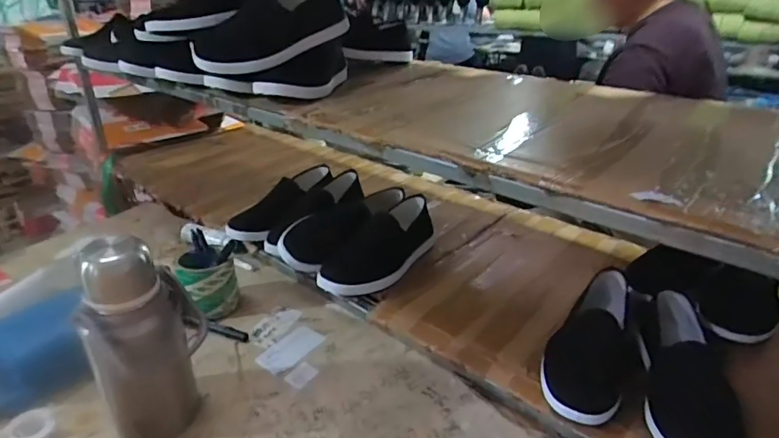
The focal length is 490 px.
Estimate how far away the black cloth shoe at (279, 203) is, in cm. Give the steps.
Opposite edges: (232, 239), (327, 165)
Real size across the line of sight ≈ 24.6 cm
Size in the image = √((327 - 232)² + (239 - 165)²) = 120 px
Depth = focal length · real size / size in the image = 490 · 24.6 / 120 = 100.5 cm
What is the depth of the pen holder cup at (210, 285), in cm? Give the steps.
Opposite edges: (175, 261), (236, 308)
Real size across the line of sight ≈ 12.1 cm
Size in the image = √((236 - 175)² + (308 - 261)²) = 77 px
Depth = focal length · real size / size in the image = 490 · 12.1 / 77 = 77.0 cm
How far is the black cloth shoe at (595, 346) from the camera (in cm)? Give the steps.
Opposite edges: (618, 268), (567, 419)
Real size across the line of sight ≈ 21.2 cm
Size in the image = √((618 - 567)² + (419 - 268)²) = 159 px
Depth = focal length · real size / size in the image = 490 · 21.2 / 159 = 65.3 cm
